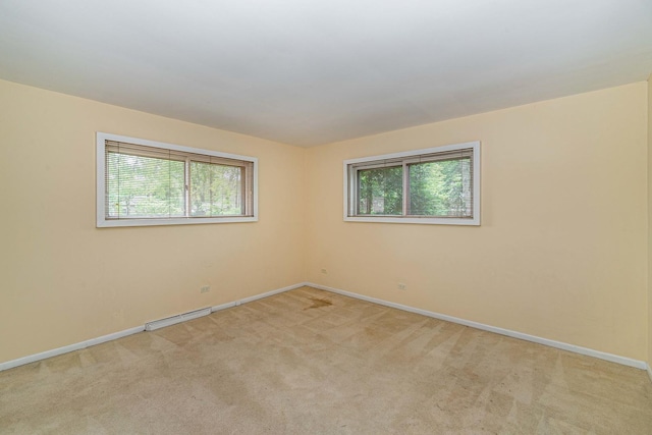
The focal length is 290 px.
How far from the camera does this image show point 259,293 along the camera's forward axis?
175 inches

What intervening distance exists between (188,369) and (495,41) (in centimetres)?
336

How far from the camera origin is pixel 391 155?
3.98m

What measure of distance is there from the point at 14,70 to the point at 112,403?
2.62 m

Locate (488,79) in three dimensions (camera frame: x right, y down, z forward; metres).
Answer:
(1.35, -1.14, 2.40)

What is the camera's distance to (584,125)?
266cm

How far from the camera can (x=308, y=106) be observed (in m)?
3.02

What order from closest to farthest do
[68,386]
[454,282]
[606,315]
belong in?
[68,386], [606,315], [454,282]

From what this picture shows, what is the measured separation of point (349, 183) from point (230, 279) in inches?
89.4

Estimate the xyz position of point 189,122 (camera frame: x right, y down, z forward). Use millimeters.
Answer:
(-1696, -1182, 3602)

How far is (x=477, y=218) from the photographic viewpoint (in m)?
3.27

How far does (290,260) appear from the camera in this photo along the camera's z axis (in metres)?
4.94

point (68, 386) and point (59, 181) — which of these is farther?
point (59, 181)

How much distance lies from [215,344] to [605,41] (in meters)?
3.92

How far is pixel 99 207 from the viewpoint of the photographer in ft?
9.55

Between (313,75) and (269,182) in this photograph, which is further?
(269,182)

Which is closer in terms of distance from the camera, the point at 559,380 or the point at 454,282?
the point at 559,380

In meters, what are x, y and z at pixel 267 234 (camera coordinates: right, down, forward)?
(-0.92, 0.27, 4.56)

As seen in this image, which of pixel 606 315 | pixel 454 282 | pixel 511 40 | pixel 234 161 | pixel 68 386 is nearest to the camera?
pixel 511 40

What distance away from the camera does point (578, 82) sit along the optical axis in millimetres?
2432

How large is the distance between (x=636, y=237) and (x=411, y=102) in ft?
7.49

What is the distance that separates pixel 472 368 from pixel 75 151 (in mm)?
4140

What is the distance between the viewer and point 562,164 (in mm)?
2766
